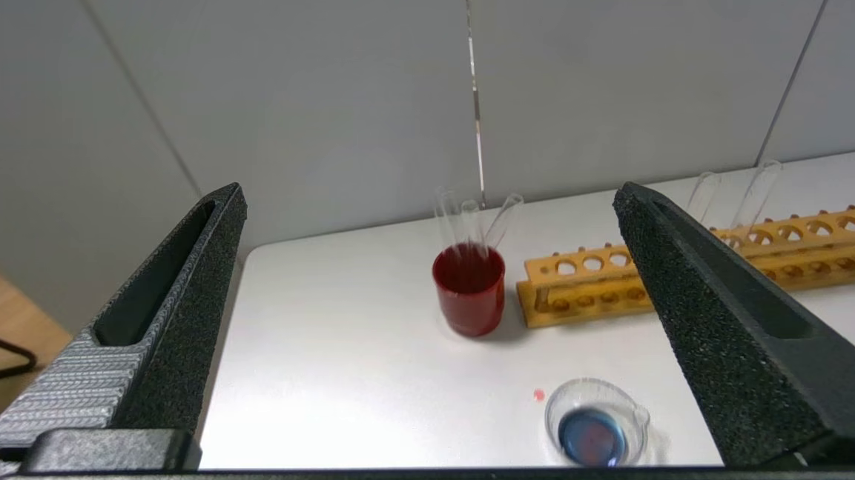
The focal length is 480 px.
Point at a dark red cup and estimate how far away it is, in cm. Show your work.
Pixel: (468, 273)
Edge pixels: (467, 335), (469, 244)
Apparent span = √((469 - 467)² + (335 - 244)²) = 91 px
Real span ≈ 10.8 cm
Distance from the camera = focal length × real span / apparent span = 480 × 10.8 / 91 = 57.0 cm
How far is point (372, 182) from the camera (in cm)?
70.1
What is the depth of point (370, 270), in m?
0.692
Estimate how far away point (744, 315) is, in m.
0.078
